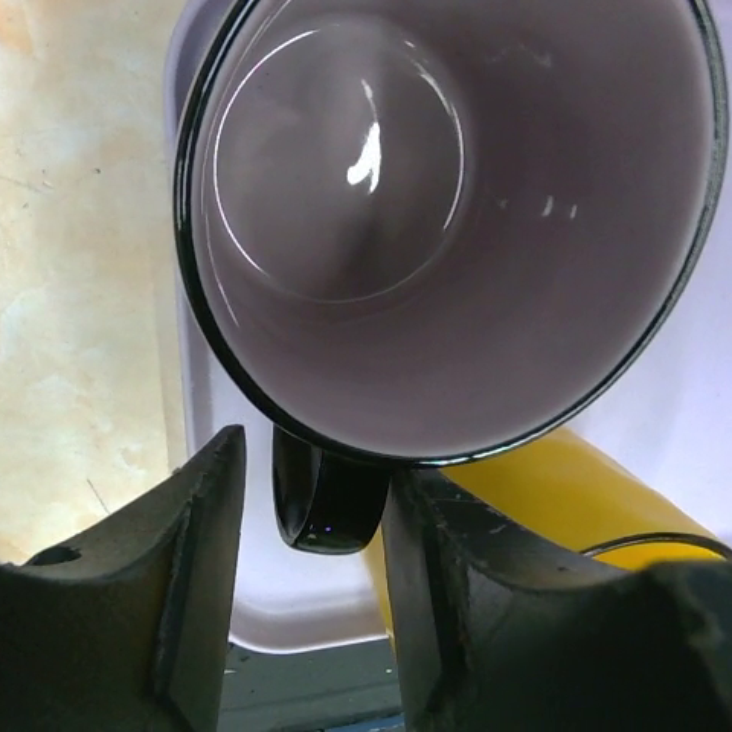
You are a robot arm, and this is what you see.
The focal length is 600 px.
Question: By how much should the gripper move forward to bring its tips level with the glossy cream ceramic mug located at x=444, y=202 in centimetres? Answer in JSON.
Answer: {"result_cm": 6.2}

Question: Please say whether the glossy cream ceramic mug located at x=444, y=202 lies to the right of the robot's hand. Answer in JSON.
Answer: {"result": true}

